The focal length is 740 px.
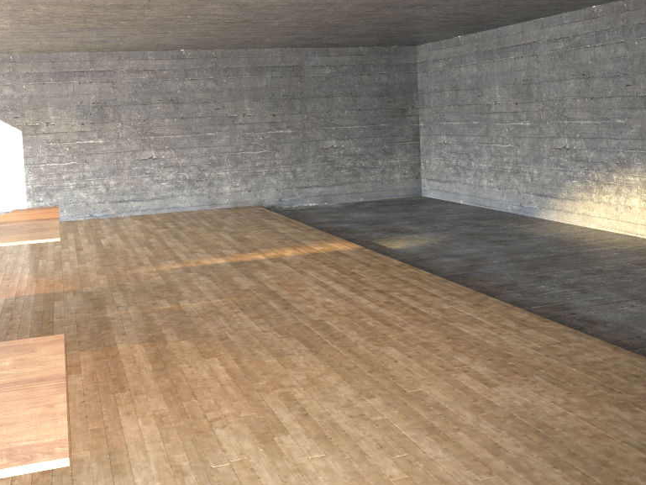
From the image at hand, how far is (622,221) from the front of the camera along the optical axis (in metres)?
8.52

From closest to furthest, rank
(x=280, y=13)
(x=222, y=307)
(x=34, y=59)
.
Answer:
(x=222, y=307), (x=280, y=13), (x=34, y=59)

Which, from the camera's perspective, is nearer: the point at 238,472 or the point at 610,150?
the point at 238,472

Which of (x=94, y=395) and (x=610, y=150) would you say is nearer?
(x=94, y=395)

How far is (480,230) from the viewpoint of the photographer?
360 inches

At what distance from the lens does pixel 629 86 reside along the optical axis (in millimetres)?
8125

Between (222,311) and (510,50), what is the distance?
641cm

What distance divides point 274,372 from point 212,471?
1144 mm

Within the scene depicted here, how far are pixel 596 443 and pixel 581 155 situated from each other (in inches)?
250

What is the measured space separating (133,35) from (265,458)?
23.2 ft

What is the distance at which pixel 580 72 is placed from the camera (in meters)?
8.83

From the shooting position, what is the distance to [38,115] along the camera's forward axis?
419 inches

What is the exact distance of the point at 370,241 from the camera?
869cm

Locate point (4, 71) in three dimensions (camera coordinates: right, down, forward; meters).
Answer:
(-4.63, -2.48, 10.39)

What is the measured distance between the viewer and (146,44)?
10163mm

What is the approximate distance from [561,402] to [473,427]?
532mm

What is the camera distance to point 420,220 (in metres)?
10.2

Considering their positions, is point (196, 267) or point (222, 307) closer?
point (222, 307)

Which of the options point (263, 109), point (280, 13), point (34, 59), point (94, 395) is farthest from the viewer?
point (263, 109)

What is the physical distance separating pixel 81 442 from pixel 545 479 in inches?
78.0

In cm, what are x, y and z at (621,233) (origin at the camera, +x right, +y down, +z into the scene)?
(336, -12, 856)

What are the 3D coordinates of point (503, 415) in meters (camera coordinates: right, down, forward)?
(0.83, 0.79, 3.56)

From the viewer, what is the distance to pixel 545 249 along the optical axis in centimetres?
783
